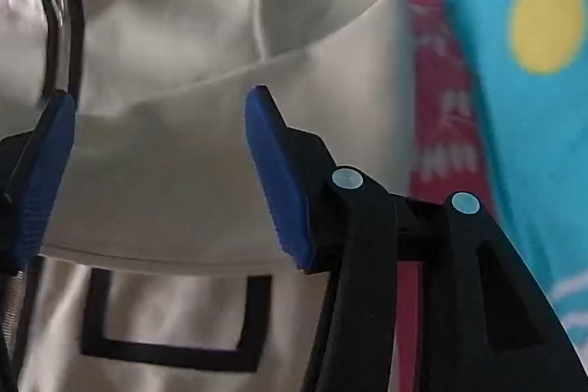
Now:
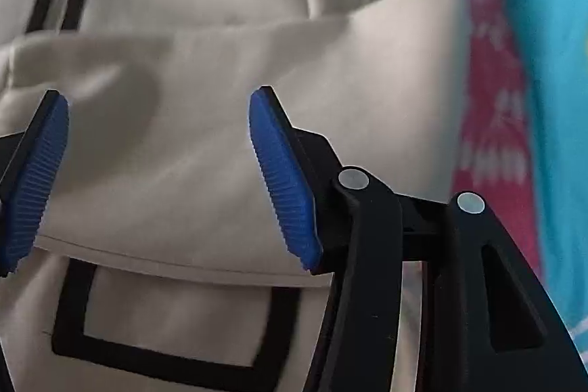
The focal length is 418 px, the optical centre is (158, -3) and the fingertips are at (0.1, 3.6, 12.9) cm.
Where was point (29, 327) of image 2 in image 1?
[63, 337]
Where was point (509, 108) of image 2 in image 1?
[455, 107]
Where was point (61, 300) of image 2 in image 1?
[85, 311]
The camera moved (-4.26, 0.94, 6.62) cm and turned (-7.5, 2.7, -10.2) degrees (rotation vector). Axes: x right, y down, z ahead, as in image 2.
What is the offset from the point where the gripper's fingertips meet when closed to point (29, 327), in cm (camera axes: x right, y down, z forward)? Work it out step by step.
Same point in image 1: (63, 337)
Lens distortion: too large to triangulate
Depth by eye ≈ 16.1 cm
Right of the camera ≈ -6.8 cm
Down from the camera ≈ 17.5 cm
From the fingertips = (right, down, depth) - fingertips = (-6.8, 17.5, 16.1) - (0.1, 3.6, 12.9) = (-6.9, 13.9, 3.2) cm
Would the fingertips close on that exact spot? no
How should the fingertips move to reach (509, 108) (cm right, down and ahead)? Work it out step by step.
Same point in image 1: (455, 107)
Lens distortion: too large to triangulate
Depth by eye ≈ 19.9 cm
Right of the camera ≈ 23.7 cm
Down from the camera ≈ 7.5 cm
From the fingertips = (right, down, depth) - fingertips = (23.7, 7.5, 19.9) - (0.1, 3.6, 12.9) = (23.6, 3.9, 7.0) cm
Would the fingertips close on that exact spot? no
